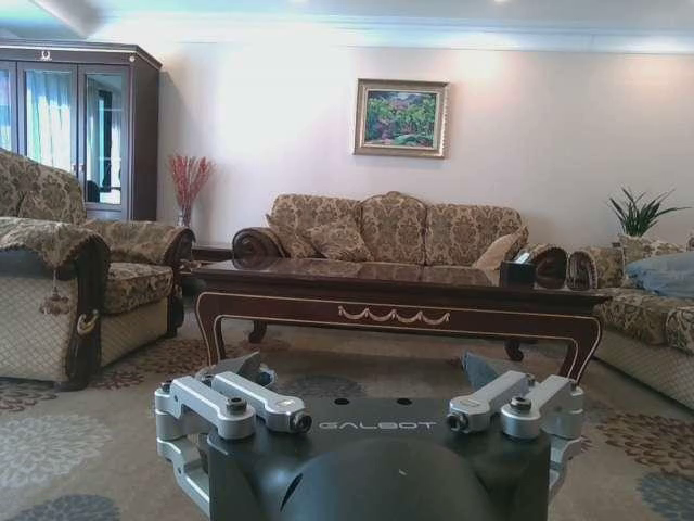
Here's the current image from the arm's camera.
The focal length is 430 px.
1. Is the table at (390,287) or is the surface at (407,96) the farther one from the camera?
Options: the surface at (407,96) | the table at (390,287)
the surface at (407,96)
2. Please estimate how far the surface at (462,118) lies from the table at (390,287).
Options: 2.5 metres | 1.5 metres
2.5 metres
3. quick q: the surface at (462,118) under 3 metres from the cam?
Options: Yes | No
No
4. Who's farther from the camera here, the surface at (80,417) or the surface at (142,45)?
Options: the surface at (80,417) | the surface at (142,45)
the surface at (142,45)
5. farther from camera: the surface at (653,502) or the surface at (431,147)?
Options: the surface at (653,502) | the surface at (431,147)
the surface at (431,147)
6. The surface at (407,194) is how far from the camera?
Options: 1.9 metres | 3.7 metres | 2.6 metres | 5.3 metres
3.7 metres
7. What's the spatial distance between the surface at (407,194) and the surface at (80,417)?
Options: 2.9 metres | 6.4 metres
2.9 metres
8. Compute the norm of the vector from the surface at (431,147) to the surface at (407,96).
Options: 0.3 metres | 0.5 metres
0.5 metres
